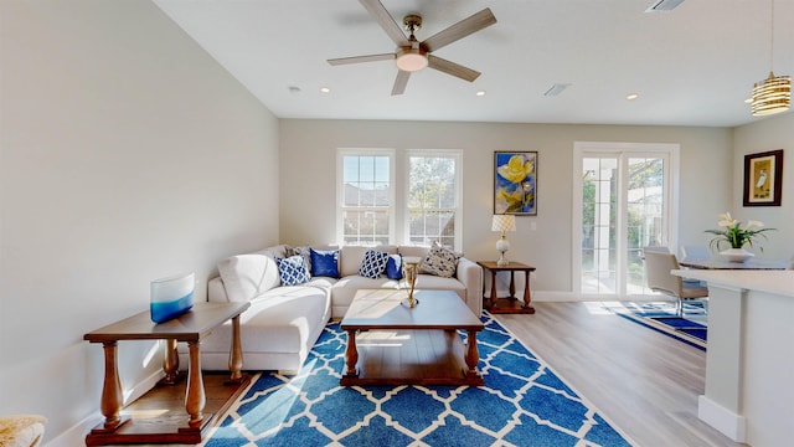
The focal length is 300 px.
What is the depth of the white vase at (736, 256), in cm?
320.7
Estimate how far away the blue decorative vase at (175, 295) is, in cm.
183.0
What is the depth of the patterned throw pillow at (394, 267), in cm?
389.2
